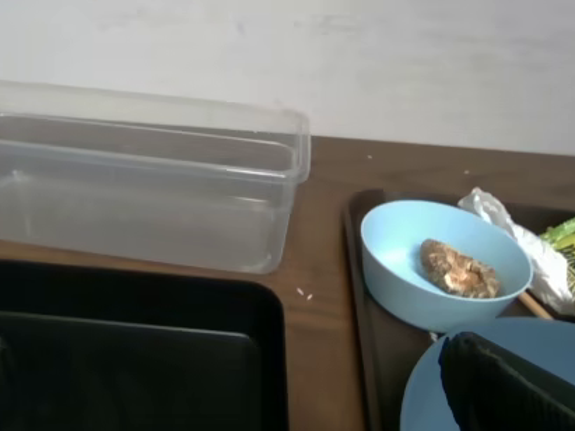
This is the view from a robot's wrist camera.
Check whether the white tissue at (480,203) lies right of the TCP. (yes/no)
Yes
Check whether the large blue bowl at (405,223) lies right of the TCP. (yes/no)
Yes
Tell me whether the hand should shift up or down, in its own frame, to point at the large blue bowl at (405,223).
Down
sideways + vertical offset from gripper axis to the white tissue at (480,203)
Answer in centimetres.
Right: 20.7 cm, down: 9.6 cm
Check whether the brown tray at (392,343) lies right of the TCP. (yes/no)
Yes
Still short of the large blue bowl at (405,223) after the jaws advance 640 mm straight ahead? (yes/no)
No
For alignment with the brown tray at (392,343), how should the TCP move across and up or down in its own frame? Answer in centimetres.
Right: 11.2 cm, down: 15.3 cm
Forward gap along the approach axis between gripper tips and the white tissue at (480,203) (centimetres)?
26.2 cm
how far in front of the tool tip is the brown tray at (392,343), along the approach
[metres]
0.164 m
